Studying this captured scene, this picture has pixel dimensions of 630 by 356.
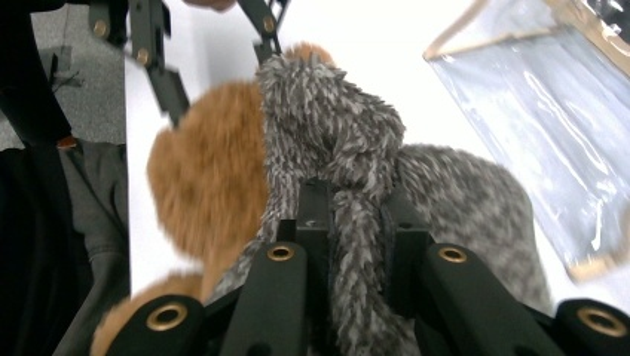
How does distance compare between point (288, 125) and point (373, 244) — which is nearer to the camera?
point (373, 244)

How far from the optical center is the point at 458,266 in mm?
66

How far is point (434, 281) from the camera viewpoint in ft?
0.211

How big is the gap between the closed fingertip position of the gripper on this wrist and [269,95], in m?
0.045

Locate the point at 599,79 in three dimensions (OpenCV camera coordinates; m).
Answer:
(0.305, -0.106, 0.343)

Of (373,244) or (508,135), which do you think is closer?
(373,244)

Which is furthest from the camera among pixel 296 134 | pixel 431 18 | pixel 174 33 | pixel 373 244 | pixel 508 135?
pixel 431 18

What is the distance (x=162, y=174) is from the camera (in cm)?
16.5

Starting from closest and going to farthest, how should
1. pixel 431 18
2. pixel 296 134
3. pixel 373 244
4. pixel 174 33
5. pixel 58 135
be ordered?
pixel 373 244, pixel 296 134, pixel 174 33, pixel 431 18, pixel 58 135

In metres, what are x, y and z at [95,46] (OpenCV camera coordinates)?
(-0.874, -0.525, 1.279)

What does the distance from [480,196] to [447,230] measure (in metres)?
0.016

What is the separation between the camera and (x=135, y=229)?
0.785ft

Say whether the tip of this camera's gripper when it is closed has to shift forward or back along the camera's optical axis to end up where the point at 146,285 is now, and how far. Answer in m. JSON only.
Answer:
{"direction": "forward", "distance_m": 0.107}

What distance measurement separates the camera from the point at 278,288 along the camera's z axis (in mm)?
59

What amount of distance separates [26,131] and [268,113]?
49.6 cm

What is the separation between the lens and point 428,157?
0.348 feet

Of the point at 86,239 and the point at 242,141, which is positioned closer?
the point at 242,141

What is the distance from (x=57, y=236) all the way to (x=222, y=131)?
25.9cm

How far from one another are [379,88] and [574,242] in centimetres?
20.9

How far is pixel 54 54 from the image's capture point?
1.234m

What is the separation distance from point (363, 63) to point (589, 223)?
0.804 feet

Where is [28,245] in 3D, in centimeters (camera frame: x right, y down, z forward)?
(-25.5, 6.1, 28.6)

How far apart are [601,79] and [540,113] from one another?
3.89 inches

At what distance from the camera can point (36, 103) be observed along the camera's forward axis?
423mm

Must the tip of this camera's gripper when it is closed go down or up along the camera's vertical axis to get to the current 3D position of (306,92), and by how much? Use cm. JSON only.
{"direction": "up", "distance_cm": 3.5}

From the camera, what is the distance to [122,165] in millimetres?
396

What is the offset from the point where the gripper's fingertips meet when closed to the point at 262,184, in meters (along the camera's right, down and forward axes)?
(-0.035, -0.003, 0.047)
